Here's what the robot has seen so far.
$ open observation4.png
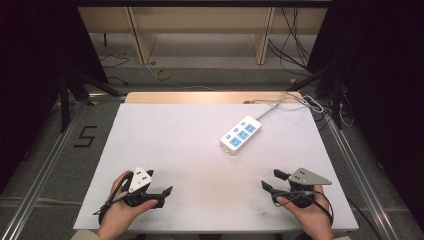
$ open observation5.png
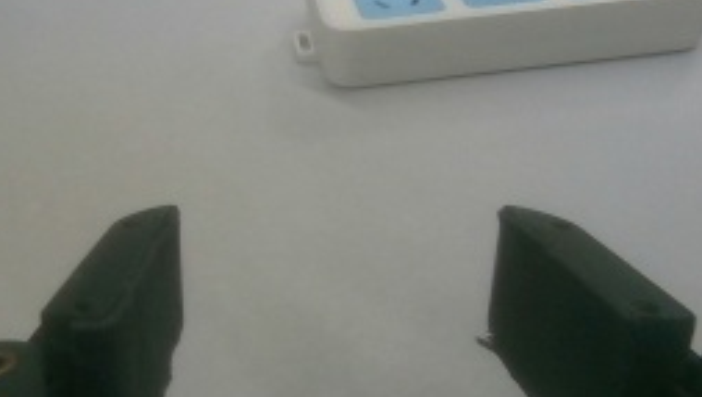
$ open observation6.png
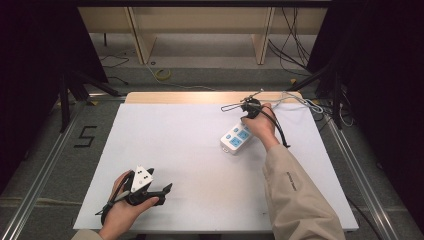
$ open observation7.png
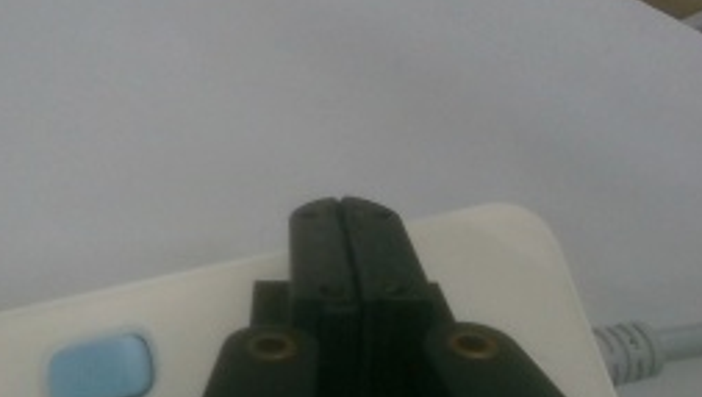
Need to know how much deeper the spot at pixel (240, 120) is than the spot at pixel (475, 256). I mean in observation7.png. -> Approximately 1.4 inches.
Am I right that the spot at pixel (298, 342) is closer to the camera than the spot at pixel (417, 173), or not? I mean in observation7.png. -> Yep
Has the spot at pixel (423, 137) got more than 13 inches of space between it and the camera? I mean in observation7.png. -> Nope
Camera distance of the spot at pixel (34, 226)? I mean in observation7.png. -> I'd say 5.6 inches.
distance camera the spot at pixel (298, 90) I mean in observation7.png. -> Its depth is about 6.5 inches.
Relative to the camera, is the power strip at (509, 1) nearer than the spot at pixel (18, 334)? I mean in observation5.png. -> Nope
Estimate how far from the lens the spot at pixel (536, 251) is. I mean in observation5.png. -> Looks like 3.5 inches.
